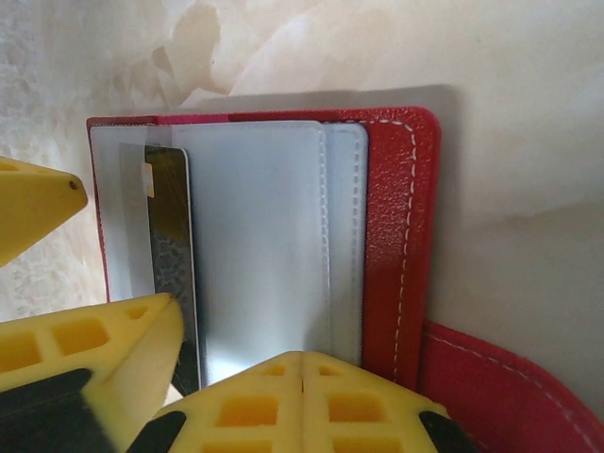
How far apart are the spot at [319, 311] and the spot at [404, 276] in real space, point to point, in meters?
0.023 meters
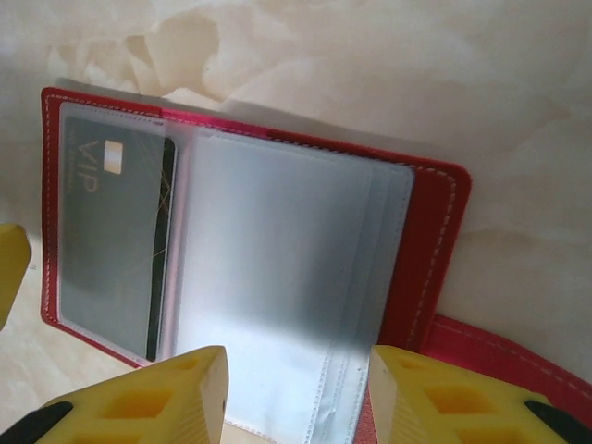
How far apart are the spot at [572, 68] and the spot at [220, 398] in real space, point to point, in meters?
0.112 meters
